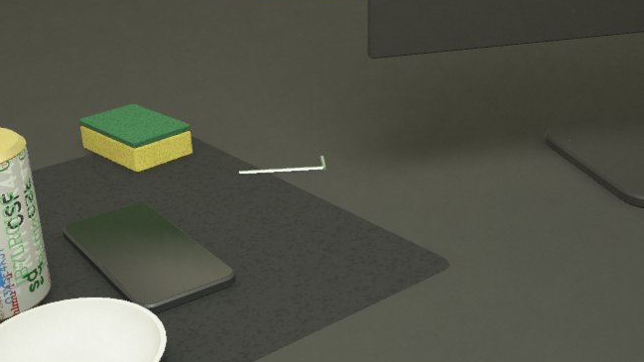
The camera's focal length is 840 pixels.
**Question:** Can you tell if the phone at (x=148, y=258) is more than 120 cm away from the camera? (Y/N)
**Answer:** N

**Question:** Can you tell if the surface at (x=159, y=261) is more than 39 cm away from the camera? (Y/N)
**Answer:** Y

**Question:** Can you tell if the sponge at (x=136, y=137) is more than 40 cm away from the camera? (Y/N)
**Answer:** Y

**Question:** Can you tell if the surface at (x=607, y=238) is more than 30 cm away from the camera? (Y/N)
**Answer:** Y

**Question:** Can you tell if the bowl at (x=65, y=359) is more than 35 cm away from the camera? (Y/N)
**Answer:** Y

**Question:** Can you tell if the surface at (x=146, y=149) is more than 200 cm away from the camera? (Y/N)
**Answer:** N

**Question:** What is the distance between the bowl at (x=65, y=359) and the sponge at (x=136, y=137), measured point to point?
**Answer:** 29.9 cm

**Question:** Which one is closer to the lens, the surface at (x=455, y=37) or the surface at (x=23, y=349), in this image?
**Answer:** the surface at (x=23, y=349)

